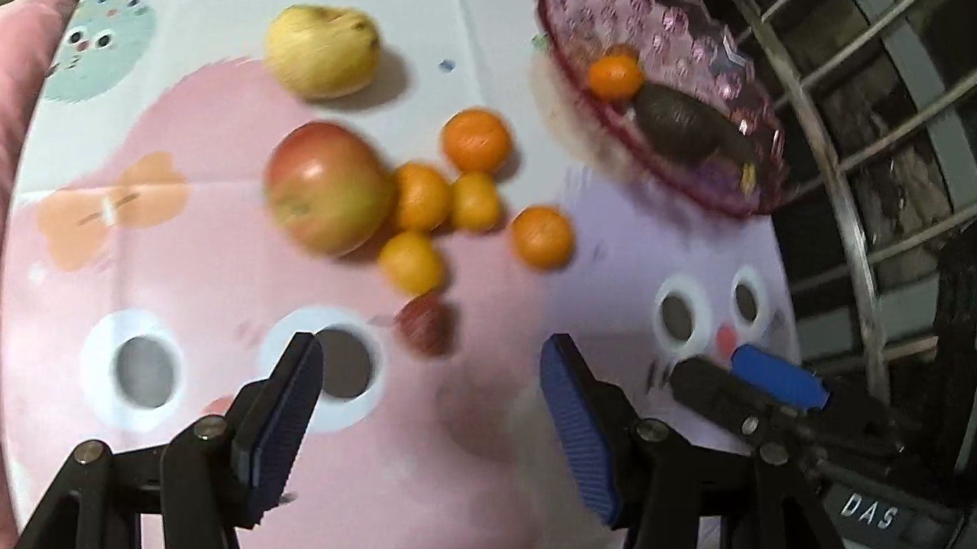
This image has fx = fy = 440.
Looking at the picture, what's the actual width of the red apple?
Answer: Approx. 2.6 in.
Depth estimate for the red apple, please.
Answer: Approx. 8.1 in.
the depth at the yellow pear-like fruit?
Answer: Approx. 9.3 in.
